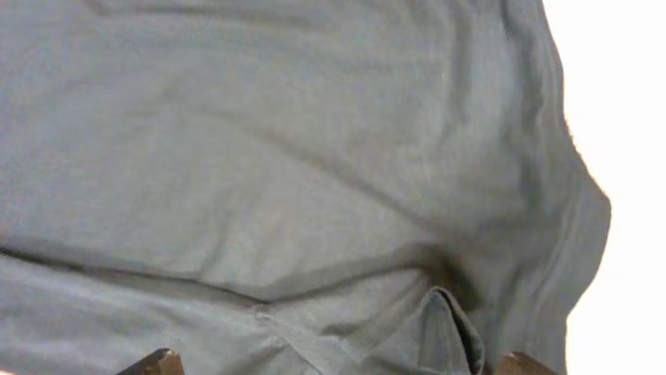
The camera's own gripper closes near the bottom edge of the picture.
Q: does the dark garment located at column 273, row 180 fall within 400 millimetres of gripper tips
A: Yes.
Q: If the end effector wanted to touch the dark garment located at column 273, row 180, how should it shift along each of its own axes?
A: Left: 50 millimetres, then down: 27 millimetres, then forward: 220 millimetres.
